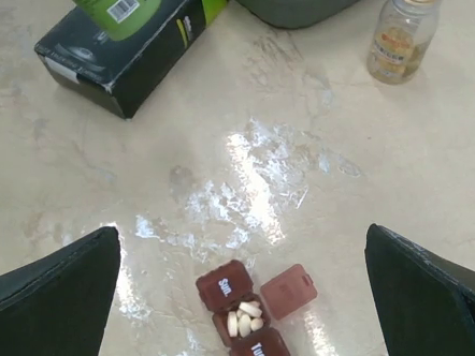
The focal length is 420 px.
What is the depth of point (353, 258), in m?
0.34
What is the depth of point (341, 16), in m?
0.45
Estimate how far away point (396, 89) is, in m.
0.41
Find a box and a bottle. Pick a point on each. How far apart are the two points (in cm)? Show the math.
Box: pixel (118, 73), depth ≈ 37.3 cm
Bottle: pixel (409, 16), depth ≈ 34.1 cm
Difference across the image ≈ 24.8 cm
Depth difference = 37.3 - 34.1 = 3.2 cm
Distance = √(difference across the image² + depth difference²) = √(24.8² + 3.2²) = 25.0 cm
